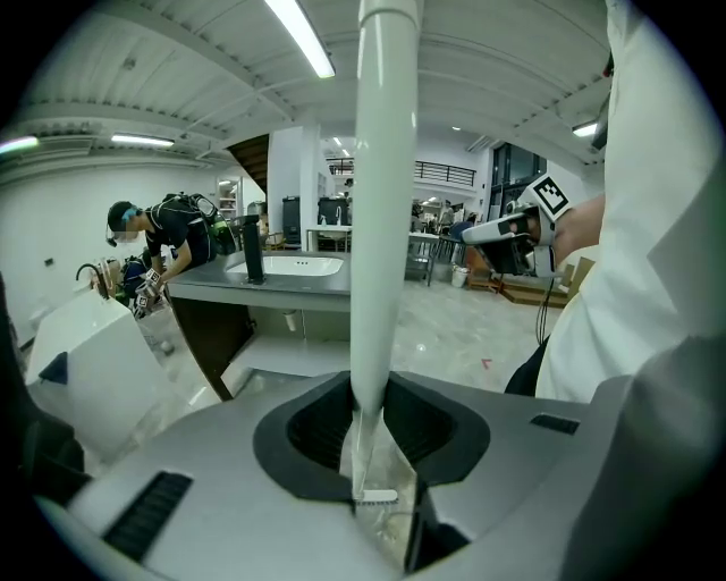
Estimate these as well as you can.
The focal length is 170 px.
(1) dist pixel <469, 169> to the broom located at <379, 227>? (Unit: feet)
Solution: 29.3
(2) how far away is the broom located at <379, 227> from the camera in this shot
(Unit: feet)
Solution: 0.2
(3) From where this photo was taken, how far away is pixel <467, 377>? (Unit: feet)
Solution: 3.3
(4) Looking at this photo, would you say pixel <259, 234> is nearer to the camera than pixel <445, 284>? Write 1 for yes and 0 for no.
Solution: 1
(5) Depth reading at pixel <289, 150>? (Unit: feet)
Solution: 8.3
